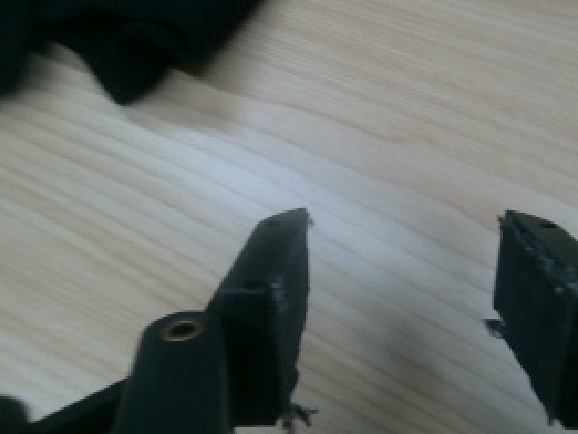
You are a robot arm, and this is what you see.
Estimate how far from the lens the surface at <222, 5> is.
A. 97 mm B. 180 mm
B
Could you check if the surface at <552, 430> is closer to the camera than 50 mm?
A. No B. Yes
A
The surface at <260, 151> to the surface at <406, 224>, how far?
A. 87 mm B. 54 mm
B
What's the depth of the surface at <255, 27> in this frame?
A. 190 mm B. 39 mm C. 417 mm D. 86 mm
A
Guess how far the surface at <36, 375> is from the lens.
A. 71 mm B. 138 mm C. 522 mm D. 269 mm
B
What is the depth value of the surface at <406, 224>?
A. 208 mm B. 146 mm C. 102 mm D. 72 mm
B
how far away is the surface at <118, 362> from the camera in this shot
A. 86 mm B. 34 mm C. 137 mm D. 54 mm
C
